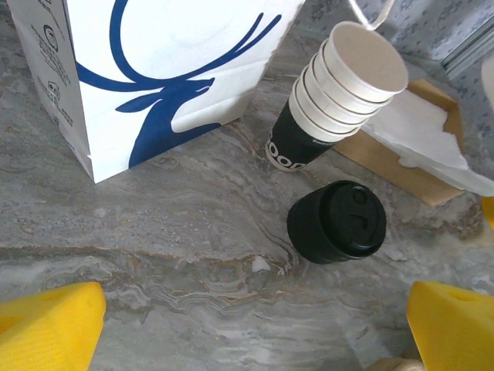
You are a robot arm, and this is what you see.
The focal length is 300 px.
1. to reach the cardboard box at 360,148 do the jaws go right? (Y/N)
Y
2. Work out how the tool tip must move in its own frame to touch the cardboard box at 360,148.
It's 6.2 in right, 2.8 in down and 14.1 in forward.
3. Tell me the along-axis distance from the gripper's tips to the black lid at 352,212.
8.4 in in the pointing direction.
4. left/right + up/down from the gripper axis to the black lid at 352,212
Aligning the claw with the black lid at 352,212 in the end effector's frame takes 4.1 in right and 3.7 in down.
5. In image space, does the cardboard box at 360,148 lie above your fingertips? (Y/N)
Y.
